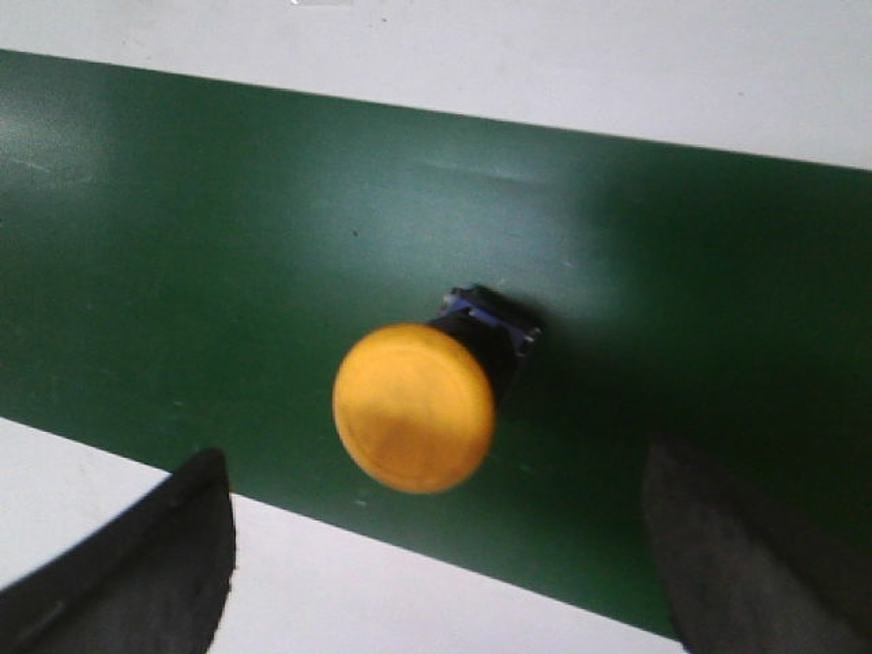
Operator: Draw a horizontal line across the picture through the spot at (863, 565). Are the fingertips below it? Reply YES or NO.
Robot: NO.
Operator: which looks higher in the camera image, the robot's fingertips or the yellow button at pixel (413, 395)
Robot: The yellow button at pixel (413, 395).
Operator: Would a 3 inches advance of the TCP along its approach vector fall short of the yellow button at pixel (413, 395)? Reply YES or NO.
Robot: NO.
